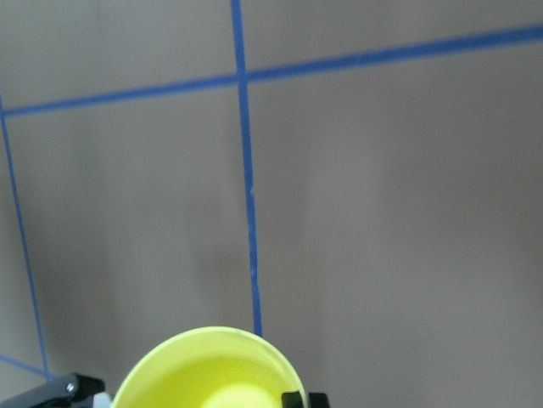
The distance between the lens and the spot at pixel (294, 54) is 34.8 centimeters.
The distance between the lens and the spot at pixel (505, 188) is 29.1 centimeters.
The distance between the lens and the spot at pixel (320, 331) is 37.5 centimeters.
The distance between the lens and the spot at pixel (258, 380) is 22.2 centimeters.
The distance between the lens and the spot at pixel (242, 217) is 39.7 centimeters.
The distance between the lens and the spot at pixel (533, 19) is 26.9 centimeters.
